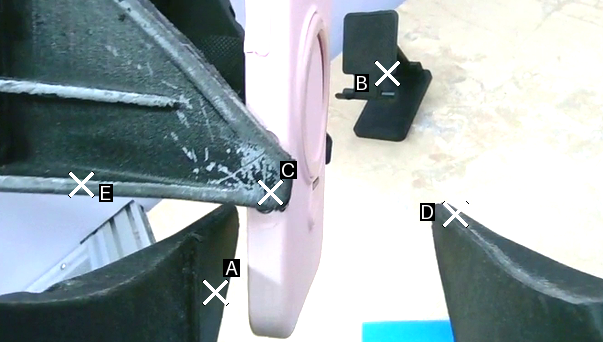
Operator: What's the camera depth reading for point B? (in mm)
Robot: 423
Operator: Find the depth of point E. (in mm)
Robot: 98
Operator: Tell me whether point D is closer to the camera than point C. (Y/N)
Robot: N
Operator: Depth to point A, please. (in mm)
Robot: 124
